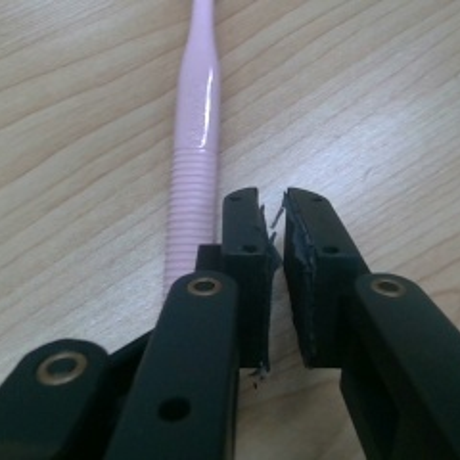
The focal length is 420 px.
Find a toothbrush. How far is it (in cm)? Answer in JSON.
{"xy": [192, 194], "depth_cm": 11.8}
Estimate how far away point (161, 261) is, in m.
0.116
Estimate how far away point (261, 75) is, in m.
0.139
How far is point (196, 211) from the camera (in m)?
0.117
